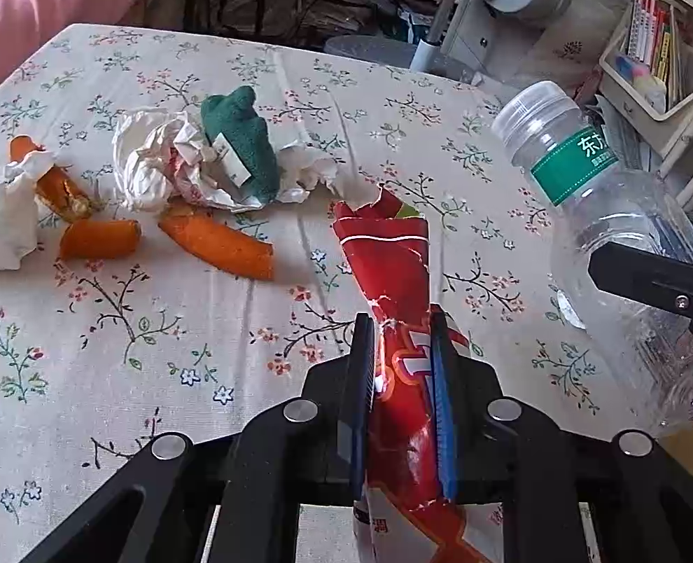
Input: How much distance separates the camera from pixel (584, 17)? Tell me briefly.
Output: Close to 70 centimetres.
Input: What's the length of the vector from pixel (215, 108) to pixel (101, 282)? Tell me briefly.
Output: It's about 12 centimetres.
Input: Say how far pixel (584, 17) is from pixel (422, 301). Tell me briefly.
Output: Just about 96 centimetres.
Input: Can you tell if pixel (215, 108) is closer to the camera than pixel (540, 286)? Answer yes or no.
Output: yes
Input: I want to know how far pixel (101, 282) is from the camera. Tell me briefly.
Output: I'd estimate 20 centimetres.
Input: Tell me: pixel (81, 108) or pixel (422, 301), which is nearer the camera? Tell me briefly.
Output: Pixel (422, 301) is closer.
